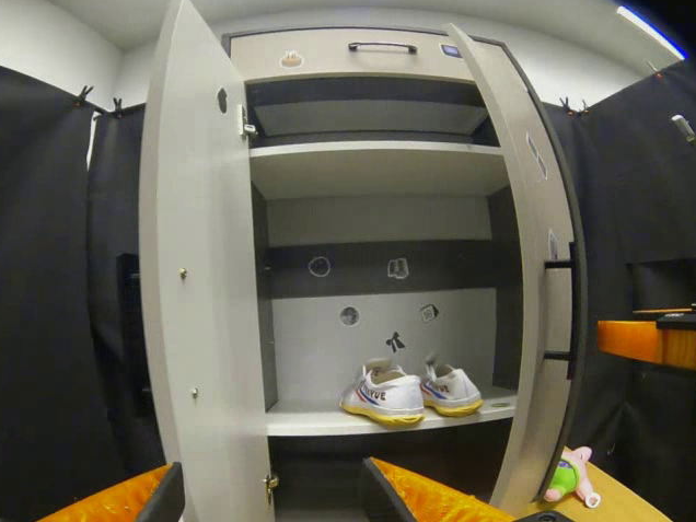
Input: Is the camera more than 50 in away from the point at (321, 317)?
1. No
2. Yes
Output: 1
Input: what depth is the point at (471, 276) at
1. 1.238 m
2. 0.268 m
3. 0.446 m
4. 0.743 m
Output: 4
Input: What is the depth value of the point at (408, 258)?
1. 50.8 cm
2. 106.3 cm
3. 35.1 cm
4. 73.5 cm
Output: 4
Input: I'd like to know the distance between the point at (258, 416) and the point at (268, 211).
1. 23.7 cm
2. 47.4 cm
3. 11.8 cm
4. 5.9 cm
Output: 2
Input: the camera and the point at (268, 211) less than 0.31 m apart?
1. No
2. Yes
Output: 1
